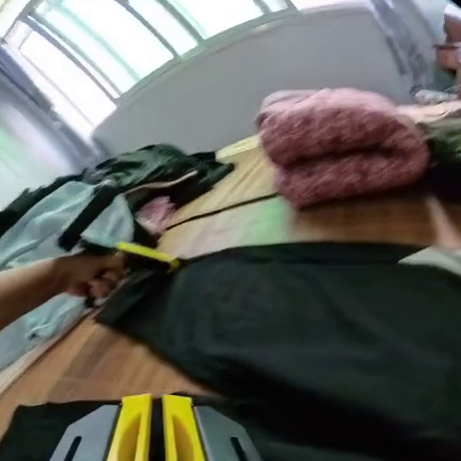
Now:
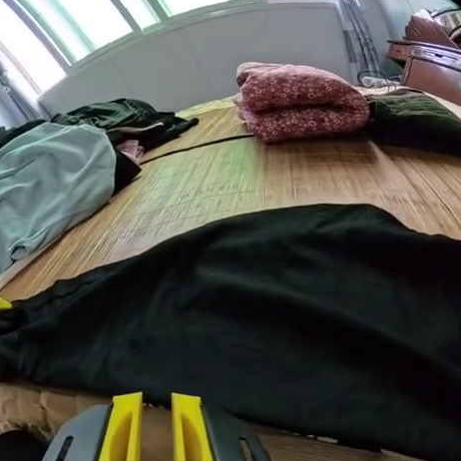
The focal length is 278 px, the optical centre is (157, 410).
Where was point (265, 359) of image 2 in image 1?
out of view
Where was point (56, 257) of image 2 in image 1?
[64, 356]
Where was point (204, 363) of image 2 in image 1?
out of view
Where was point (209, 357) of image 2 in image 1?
out of view
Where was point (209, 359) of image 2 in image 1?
out of view
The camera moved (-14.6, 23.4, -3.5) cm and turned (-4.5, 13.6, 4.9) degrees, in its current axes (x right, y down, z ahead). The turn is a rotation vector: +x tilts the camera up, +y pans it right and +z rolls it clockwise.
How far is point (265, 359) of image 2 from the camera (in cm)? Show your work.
Same point in image 1: out of view, so can't triangulate
Depth by eye ≈ 25.0 cm
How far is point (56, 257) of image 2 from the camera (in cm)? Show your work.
Same point in image 1: (64, 356)
Lens distortion: too large to triangulate
Depth by eye ≈ 63.7 cm
